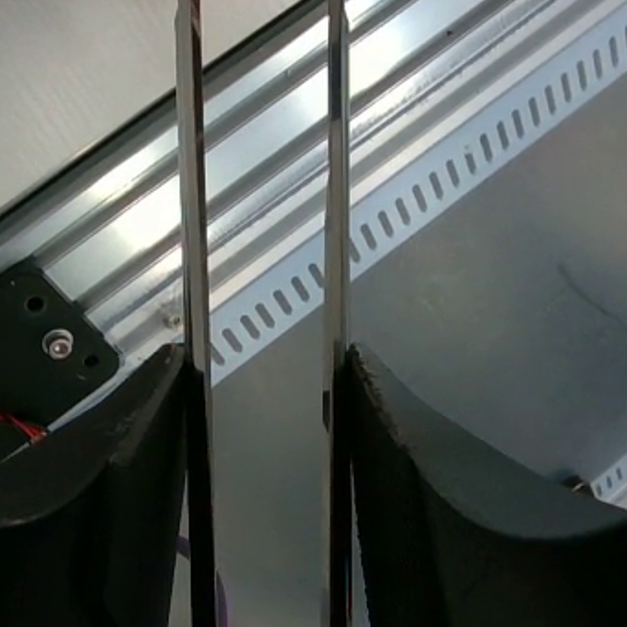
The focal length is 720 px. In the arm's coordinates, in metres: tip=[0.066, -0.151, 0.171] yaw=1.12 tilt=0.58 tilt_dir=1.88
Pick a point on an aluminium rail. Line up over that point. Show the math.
Aluminium rail: pixel (433, 63)
Spot straight below the gripper: (88, 137)
Gap right in the image ≈ 0.164 m
Gap up in the image ≈ 0.013 m
Image right, in the arm's axes = (cos(yaw), sin(yaw)) = (cos(1.12), sin(1.12)) = (0.436, 0.900)
Image up, in the arm's axes = (-sin(yaw), cos(yaw)) = (-0.900, 0.436)
Move = gap right × image right + gap up × image up = 0.164 × (0.436, 0.900) + 0.013 × (-0.900, 0.436) = (0.060, 0.153) m
Goal = tip + move = (0.066, -0.151) + (0.060, 0.153) = (0.126, 0.002) m
Distance to move = √(0.060² + 0.153²) = 0.164 m
Lined up before the move (within 0.02 m)? 0.164 ≥ 0.02, so no
